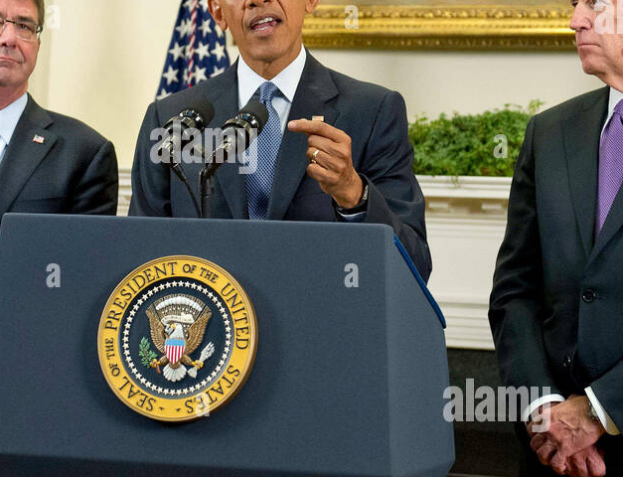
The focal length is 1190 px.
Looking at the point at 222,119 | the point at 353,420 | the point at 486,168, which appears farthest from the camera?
the point at 486,168

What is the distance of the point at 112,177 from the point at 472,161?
180 cm

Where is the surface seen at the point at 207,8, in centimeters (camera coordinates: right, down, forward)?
(-37, -82, 421)

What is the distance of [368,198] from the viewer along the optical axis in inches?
74.7

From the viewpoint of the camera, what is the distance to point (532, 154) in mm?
2475

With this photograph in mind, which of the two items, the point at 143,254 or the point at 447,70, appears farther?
the point at 447,70

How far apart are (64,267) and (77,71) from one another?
3.08 metres

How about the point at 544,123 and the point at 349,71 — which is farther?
the point at 349,71

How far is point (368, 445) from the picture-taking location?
1478 millimetres

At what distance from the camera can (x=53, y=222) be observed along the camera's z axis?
5.31ft

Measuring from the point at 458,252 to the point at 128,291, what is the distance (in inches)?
106

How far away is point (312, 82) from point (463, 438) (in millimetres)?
2367

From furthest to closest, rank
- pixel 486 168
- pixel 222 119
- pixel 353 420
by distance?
pixel 486 168 > pixel 222 119 > pixel 353 420

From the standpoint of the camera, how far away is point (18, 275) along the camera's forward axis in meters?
1.61

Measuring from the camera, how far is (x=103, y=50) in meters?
4.54

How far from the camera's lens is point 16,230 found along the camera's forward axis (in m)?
1.63

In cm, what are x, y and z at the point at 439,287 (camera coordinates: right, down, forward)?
(44, 17, 416)

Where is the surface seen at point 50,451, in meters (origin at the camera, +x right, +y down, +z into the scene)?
(-0.34, 0.28, 1.54)

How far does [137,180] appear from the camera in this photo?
90.0 inches

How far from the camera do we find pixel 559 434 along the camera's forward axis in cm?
216

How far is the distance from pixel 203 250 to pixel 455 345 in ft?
8.77

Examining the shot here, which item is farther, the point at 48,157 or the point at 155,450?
the point at 48,157

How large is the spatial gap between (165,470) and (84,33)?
129 inches
